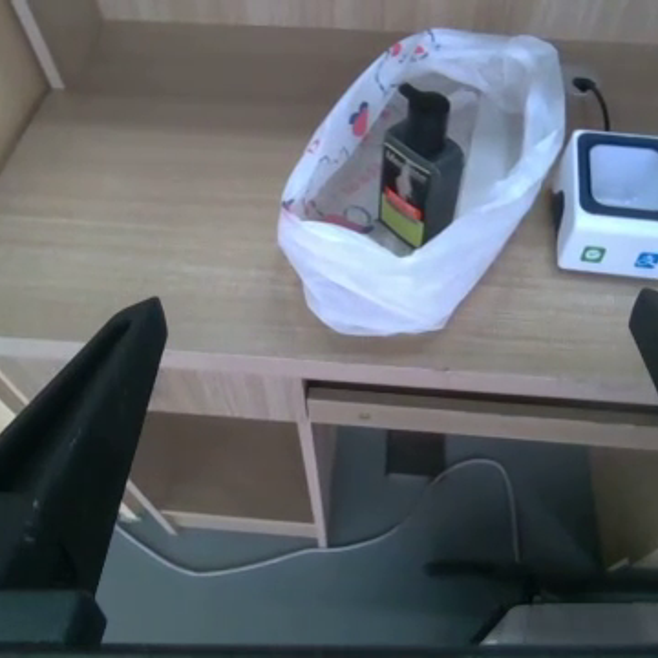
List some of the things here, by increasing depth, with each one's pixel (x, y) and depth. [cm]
black pump bottle: [421, 167]; 45.6 cm
white plastic bag: [507, 94]; 59.8 cm

